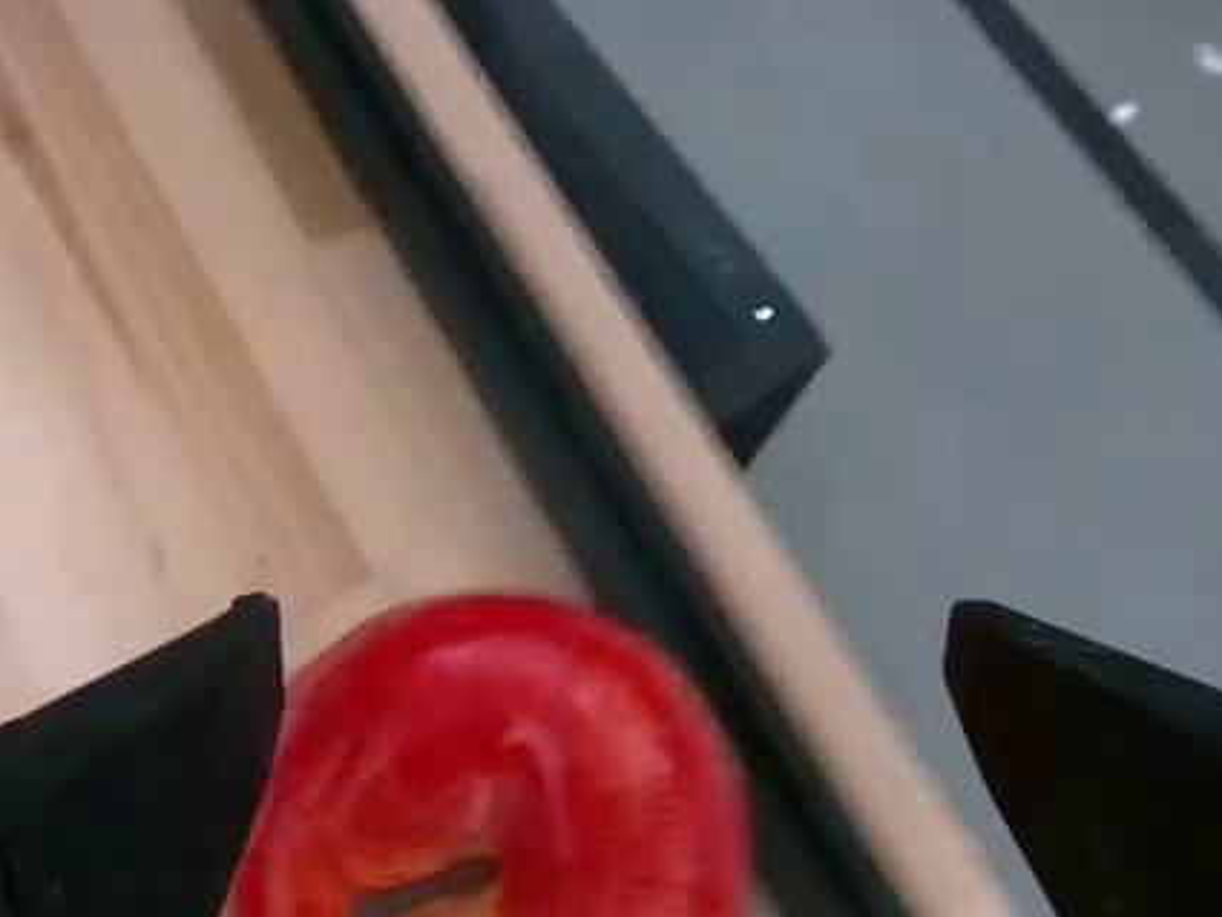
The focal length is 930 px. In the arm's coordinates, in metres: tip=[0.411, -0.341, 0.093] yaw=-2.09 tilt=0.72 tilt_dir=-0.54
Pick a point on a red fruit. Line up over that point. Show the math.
Red fruit: at (507, 757)
Going straight down, the gripper lands at: (611, 664)
Gap right in the image ≈ -0.015 m
Gap up in the image ≈ -0.013 m
Image right, in the arm's axes = (cos(yaw), sin(yaw)) = (cos(-2.09), sin(-2.09)) = (-0.496, -0.868)
Image up, in the arm's axes = (-sin(yaw), cos(yaw)) = (0.868, -0.496)
Move = gap right × image right + gap up × image up = -0.015 × (-0.496, -0.868) + (-0.013) × (0.868, -0.496) = (-0.004, 0.019) m
Target = tip + move = (0.411, -0.341) + (-0.004, 0.019) = (0.407, -0.322) m
Length of the move = √((-0.004)² + 0.019²) = 0.019 m
Lined up before moving (within 0.02 m)? 0.019 < 0.02, so yes
